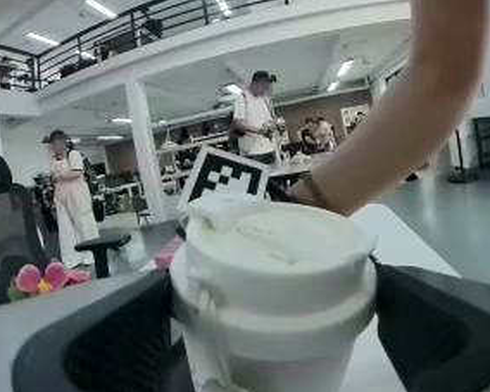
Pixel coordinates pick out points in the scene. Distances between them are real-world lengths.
Question: How far is pixel (227, 185) located from pixel (211, 57)?
Answer: 4.01m

Question: Estimate the true distance between pixel (299, 31) and pixel (38, 101).
Answer: 5.13m

Question: Checking: how far is pixel (287, 298) from my camera right now?
Answer: 0.10m

Question: How far does the camera sit from pixel (43, 104)?
Answer: 4.40m

